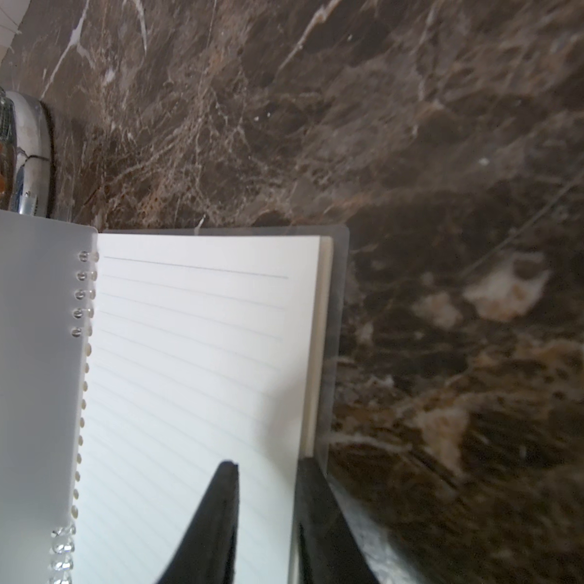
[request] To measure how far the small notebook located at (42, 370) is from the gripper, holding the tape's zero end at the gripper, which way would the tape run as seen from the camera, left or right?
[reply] left
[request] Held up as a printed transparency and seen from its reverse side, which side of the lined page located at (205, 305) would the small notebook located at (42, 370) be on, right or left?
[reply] right
